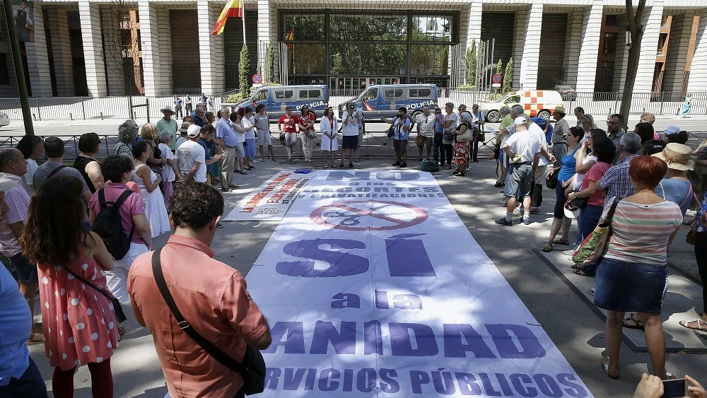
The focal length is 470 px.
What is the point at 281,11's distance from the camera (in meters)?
42.2

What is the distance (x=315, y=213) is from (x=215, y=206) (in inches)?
266

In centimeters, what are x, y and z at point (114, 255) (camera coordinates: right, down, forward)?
(-225, 53, 444)

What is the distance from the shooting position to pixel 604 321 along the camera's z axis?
5.11m

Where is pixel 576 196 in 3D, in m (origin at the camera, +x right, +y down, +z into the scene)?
(2.81, -0.04, 5.93)

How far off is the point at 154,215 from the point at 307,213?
289 cm

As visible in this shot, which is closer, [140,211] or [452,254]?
[140,211]

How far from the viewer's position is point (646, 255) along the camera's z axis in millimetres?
3744

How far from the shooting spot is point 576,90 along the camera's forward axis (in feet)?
130

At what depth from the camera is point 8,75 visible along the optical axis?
42.2m

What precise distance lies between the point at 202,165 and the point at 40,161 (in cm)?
576

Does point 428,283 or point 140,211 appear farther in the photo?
point 428,283

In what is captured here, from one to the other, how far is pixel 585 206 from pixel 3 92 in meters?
49.1

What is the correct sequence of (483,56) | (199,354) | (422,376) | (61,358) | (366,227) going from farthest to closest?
1. (483,56)
2. (366,227)
3. (422,376)
4. (61,358)
5. (199,354)

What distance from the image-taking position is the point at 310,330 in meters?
4.86

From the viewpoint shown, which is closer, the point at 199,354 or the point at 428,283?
the point at 199,354

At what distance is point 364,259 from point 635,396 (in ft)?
16.3

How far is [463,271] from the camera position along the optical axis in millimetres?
6398

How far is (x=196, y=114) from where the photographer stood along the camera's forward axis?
11.0 metres

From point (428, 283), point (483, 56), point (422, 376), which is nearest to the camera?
point (422, 376)

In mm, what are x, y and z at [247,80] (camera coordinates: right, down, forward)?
(-8119, -9009, 35844)

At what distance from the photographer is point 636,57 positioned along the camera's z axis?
1255 cm

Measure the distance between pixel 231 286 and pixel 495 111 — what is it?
28127 mm
